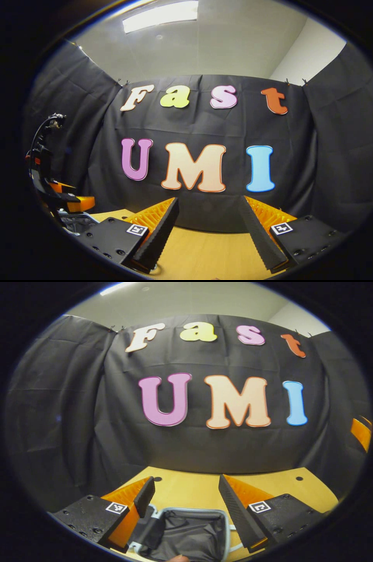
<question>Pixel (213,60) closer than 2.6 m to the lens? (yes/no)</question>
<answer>Yes.</answer>
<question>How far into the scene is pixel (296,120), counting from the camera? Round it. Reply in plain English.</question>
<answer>About 0.63 m from the camera.</answer>
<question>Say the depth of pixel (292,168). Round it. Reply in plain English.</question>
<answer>It's about 0.55 m away.</answer>
